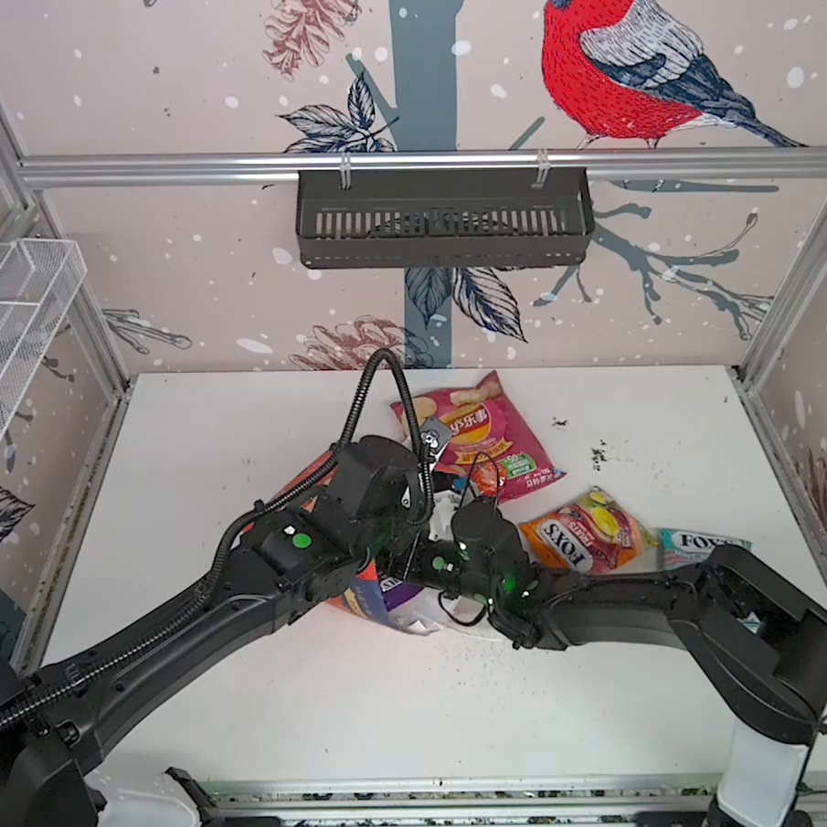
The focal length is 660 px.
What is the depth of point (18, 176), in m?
0.934
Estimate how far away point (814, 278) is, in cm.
108.1
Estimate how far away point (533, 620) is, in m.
0.676
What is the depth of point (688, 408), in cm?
119.1
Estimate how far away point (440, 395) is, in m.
1.147
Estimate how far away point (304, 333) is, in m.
1.218
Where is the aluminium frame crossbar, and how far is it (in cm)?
(30, 172), 94.2 cm
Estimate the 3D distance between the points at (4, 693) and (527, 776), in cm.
61.9
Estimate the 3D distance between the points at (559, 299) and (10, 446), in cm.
90.7
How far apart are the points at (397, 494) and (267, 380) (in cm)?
72.3
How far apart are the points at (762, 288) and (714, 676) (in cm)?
85.1
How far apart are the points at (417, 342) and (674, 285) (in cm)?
45.7
